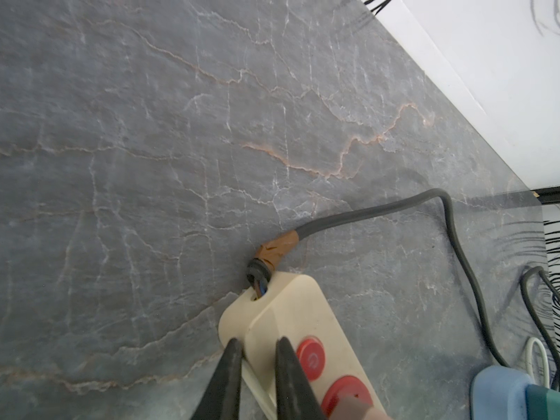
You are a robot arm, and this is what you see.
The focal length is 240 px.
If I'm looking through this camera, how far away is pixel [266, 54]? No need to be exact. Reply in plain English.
Around 6 in.
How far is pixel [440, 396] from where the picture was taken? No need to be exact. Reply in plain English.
The camera is 9 in from pixel [440, 396].
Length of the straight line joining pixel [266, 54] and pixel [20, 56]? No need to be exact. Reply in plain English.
It's about 5 in.
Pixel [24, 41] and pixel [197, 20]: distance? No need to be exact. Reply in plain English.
It comes to 3 in.
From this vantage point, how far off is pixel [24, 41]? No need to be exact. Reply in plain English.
Close to 3 in.
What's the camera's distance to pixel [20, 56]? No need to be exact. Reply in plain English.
Pixel [20, 56] sits about 3 in away.
